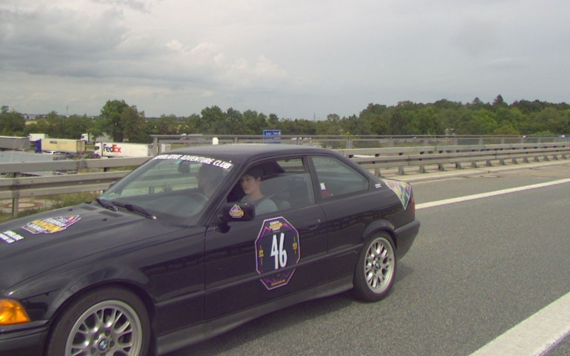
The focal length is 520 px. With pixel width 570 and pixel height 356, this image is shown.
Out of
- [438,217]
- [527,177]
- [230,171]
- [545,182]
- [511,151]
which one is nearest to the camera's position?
[230,171]

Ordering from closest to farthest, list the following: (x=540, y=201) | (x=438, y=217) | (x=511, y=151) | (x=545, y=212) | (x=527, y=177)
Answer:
(x=438, y=217)
(x=545, y=212)
(x=540, y=201)
(x=527, y=177)
(x=511, y=151)

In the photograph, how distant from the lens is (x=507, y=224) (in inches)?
347

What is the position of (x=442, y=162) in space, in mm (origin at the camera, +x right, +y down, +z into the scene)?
(5291, -575, 18881)

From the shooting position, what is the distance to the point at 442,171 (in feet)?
58.2

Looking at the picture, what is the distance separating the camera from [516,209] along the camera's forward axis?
10327 mm

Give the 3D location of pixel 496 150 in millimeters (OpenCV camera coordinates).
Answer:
(7914, -1094, 21323)

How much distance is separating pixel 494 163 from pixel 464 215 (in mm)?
13279

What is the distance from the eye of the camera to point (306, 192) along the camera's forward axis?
5306 millimetres

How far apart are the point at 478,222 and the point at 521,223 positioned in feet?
2.18

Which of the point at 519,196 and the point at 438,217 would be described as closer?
the point at 438,217

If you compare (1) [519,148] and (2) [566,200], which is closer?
(2) [566,200]

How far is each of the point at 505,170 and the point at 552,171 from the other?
55.7 inches

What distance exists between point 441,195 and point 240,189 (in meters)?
8.08

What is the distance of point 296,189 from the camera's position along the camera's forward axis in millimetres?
5515

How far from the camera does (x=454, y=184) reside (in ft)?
48.0

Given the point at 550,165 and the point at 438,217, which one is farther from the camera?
the point at 550,165

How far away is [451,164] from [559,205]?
30.8ft

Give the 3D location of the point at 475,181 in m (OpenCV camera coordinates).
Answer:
(5.19, 0.04, 15.57)

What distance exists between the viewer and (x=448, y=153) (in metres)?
18.4

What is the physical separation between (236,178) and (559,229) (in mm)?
5498

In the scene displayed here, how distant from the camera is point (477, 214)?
32.0ft

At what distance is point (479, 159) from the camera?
2321 cm
